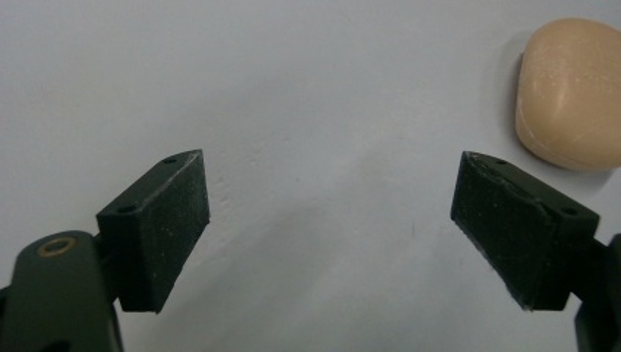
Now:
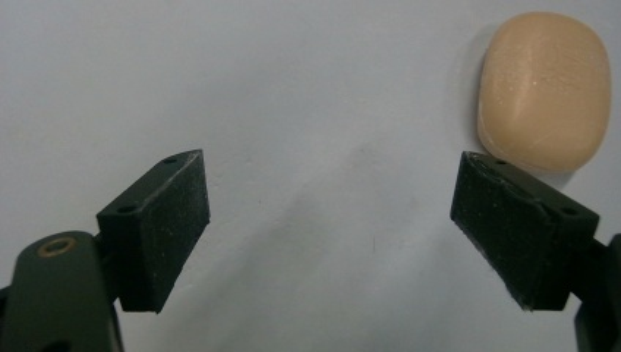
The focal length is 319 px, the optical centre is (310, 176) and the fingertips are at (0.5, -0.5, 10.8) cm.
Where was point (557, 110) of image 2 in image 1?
[600, 106]
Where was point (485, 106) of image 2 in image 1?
[525, 101]
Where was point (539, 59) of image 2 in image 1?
[580, 58]
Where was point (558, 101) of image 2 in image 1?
[602, 98]
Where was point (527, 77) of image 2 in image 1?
[569, 74]
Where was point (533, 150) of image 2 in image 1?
[577, 144]
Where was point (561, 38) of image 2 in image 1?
[601, 41]
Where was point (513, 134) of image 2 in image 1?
[555, 127]
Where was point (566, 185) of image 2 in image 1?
[604, 185]
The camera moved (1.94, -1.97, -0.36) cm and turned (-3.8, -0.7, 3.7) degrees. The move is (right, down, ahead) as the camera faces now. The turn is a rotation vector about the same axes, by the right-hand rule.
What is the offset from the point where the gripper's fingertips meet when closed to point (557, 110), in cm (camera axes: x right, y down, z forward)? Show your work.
Match in image 1: (600, 106)
Lens distortion: small
Without the rotation = (600, 106) rotated by (3.8, 0.7, -3.7) degrees = (607, 63)
Parallax in x = 607 − 557 = 50 px
Pixels from centre = 607 − 310 = 297 px
Depth = (focal length × move right − pixels from centre × move ahead) / parallax = (319 × 1.94 − 297 × (-0.36)) / 50 = (618.86 − (-106.92)) / 50 = 725.78 / 50 = 14.5 cm
Right of the camera = (x − centre x) × depth / focal length = (557 − 310) × 14.5 / 319 = 11.2 cm
Down from the camera = (y − centre y) × depth / focal length = (110 − 176) × 14.5 / 319 = -3.0 cm
Offset = (right, down, depth) − fingertips = (11.2, -3.0, 14.5) − (0.5, -0.5, 10.8) = (10.7, -2.5, 3.7) cm
Would closing now pinch that exact spot? no
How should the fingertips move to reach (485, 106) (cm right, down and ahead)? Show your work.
Match in image 1: (525, 101)
Lens distortion: small
Without the rotation = (525, 101) rotated by (3.8, 0.7, -3.7) degrees = (529, 63)
Parallax in x = 529 − 485 = 44 px
Pixels from centre = 529 − 310 = 219 px
Depth = (focal length × move right − pixels from centre × move ahead) / parallax = (319 × 1.94 − 219 × (-0.36)) / 44 = (618.86 − (-78.84)) / 44 = 697.7 / 44 = 15.9 cm
Right of the camera = (x − centre x) × depth / focal length = (485 − 310) × 15.9 / 319 = 8.7 cm
Down from the camera = (y − centre y) × depth / focal length = (106 − 176) × 15.9 / 319 = -3.5 cm
Offset = (right, down, depth) − fingertips = (8.7, -3.5, 15.9) − (0.5, -0.5, 10.8) = (8.2, -3.0, 5.1) cm
Would closing now pinch that exact spot? no
